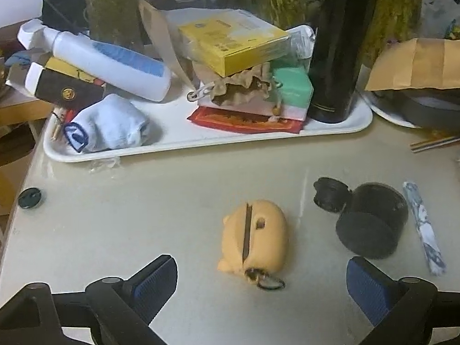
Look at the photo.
Prompt: Which way would a fan aimed from the tan pouch at the tall black flask push the air, right or left as seen by the camera?
Response: right

Prompt: Trimming the image from the bottom edge upward, which of the tan pouch or the tall black flask stays visible longer?
Response: the tall black flask

Prompt: If a visual-servo error is the tan pouch's pixel position minus the tall black flask's, does the x part of that error point left or right?
Response: left

Prompt: Scanning the photo from top to bottom, do you reach the tan pouch before the tall black flask?
Response: no

